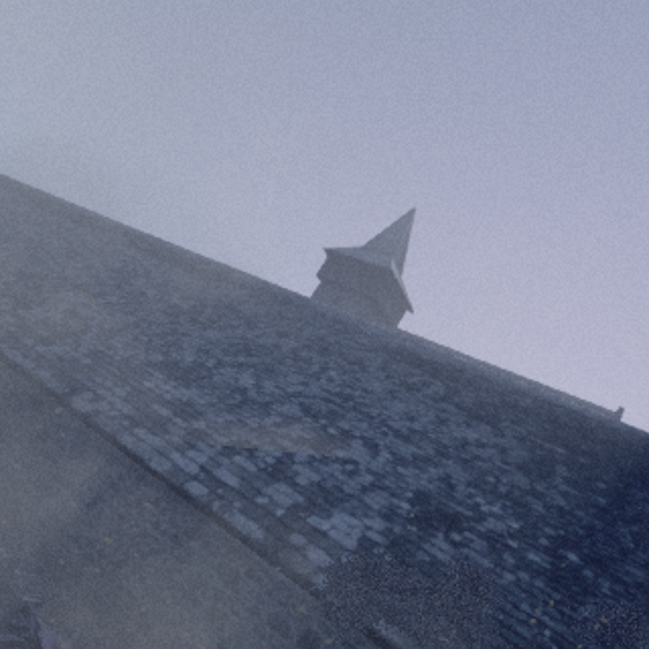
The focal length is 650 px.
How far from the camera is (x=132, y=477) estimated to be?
40.4ft

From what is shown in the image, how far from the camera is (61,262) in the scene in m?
21.8

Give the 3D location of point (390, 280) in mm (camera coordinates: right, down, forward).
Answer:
(3345, -2260, 34154)

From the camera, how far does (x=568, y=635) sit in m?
9.61

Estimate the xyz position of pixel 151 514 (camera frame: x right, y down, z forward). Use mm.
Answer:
(-3219, 3496, 11771)

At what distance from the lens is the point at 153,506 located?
38.8 ft

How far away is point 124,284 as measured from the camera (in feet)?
67.3

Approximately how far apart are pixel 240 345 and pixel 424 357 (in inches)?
198

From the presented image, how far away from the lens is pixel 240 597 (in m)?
10.4

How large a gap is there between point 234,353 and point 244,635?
779 cm

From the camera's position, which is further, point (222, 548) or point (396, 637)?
point (222, 548)

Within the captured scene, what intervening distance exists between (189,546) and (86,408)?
414 cm

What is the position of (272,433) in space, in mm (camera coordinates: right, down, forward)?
(-1116, 2274, 13513)

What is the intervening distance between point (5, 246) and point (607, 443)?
20.2 meters

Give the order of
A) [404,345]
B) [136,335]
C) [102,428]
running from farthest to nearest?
[404,345], [136,335], [102,428]

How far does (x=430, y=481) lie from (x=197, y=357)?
671cm

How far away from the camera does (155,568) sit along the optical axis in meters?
11.2

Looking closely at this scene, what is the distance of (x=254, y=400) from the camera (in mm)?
14621

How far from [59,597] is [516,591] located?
7346 mm

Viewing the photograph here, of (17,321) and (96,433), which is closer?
(96,433)

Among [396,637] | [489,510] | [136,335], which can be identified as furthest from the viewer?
[136,335]

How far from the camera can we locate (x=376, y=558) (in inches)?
392

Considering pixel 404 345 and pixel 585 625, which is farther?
pixel 404 345
